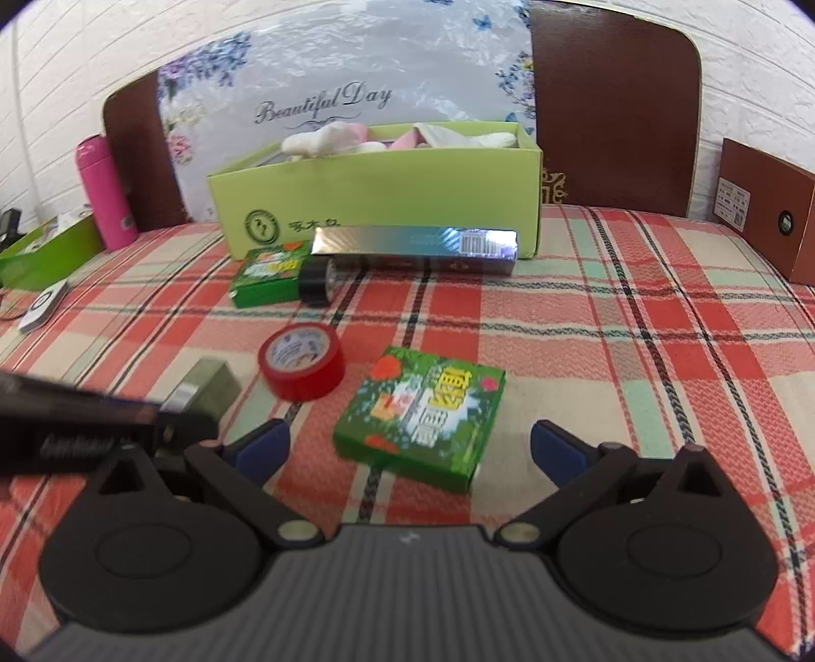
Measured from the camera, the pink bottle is 41.4 cm away.
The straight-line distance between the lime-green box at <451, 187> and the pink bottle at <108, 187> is 53.2 cm.
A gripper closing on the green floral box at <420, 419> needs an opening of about 6.0 cm.
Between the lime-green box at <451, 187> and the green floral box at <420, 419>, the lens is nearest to the green floral box.
